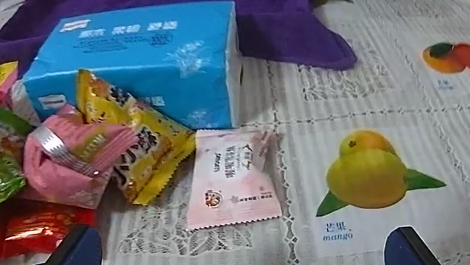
> Seen from the camera, in which direction would pushing the pale pink packet near [233, 180] sideways never bring it nearer to the blue tissue pack: left or right?
A) right
B) left
A) right
> Would a coin placed midway between the blue tissue pack and the pale pink packet near [233, 180] be on the left of the pale pink packet near [233, 180] in the photo?
A) no
B) yes
B) yes
